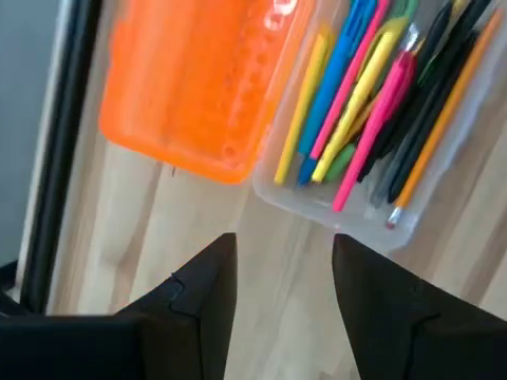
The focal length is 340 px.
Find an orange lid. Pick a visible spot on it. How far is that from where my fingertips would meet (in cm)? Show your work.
Where the fingertips would meet: pixel (290, 252), depth: about 11.0 cm
Orange lid: pixel (204, 52), depth: about 29.5 cm
Forward = object depth - fingertip depth = 29.5 - 11.0 = 18.5 cm
Right of the fingertips: about -5.7 cm
Down from the fingertips: about -14.1 cm
Distance = sqrt(forward^2 + right^2 + down^2) = sqrt(18.5^2 + (-5.7)^2 + (-14.1)^2) = 23.9 cm
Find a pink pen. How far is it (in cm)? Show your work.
Location: (394, 90)
Edge pixels: (337, 211), (410, 53)
Apparent size = sqrt((410 - 337)^2 + (211 - 53)^2) = 174 px
Real size: about 13.1 cm
Depth = focal length * real size / apparent size = 340 * 13.1 / 174 = 25.6 cm
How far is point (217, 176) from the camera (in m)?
0.29
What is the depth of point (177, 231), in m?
0.34
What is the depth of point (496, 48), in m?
0.26
